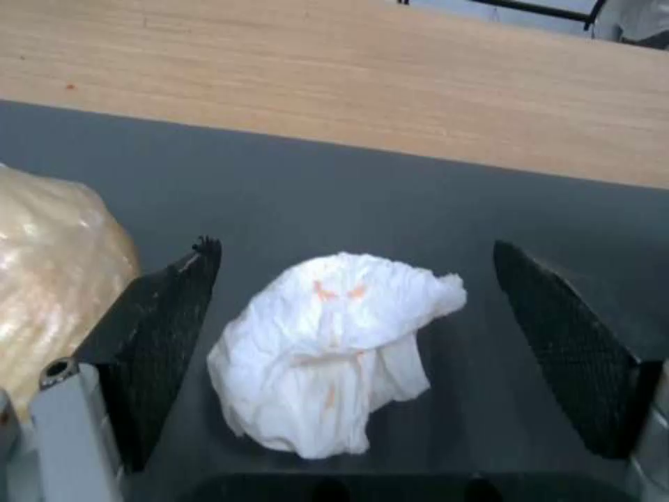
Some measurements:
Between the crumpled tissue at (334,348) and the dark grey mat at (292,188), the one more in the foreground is the crumpled tissue.
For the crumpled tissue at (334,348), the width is six centimetres.
